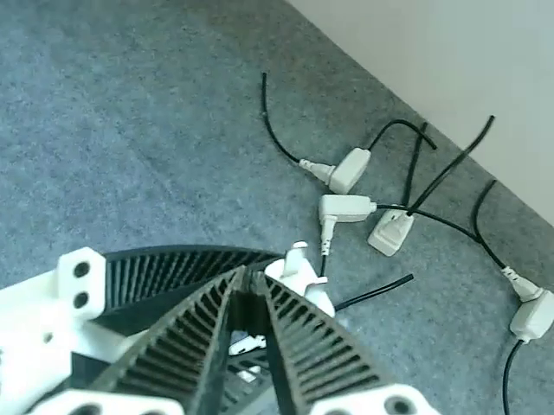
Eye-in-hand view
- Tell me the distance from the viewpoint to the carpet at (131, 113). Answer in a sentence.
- Along the camera's viewing axis, the carpet at (131, 113) is 42.3 cm out.
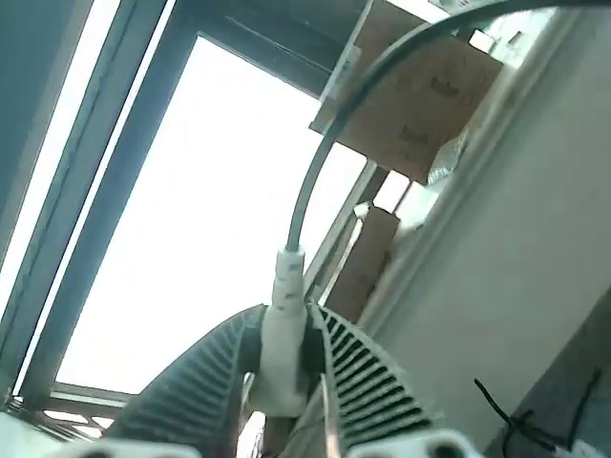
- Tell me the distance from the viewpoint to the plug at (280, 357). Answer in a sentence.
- Along the camera's viewing axis, the plug at (280, 357) is 11.5 cm out.
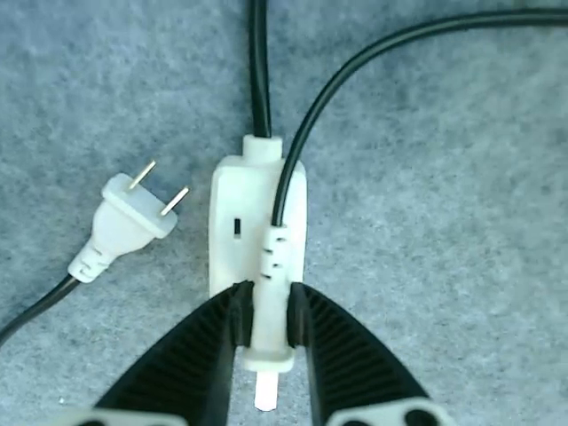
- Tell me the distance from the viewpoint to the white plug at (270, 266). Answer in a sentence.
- Along the camera's viewing axis, the white plug at (270, 266) is 12.2 cm out.
